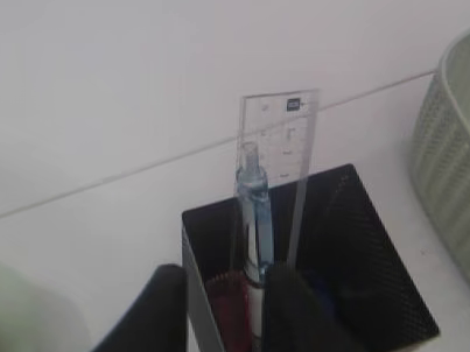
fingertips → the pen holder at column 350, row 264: 5.6 in
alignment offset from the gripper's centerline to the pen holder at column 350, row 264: right: 2.2 in; down: 2.4 in
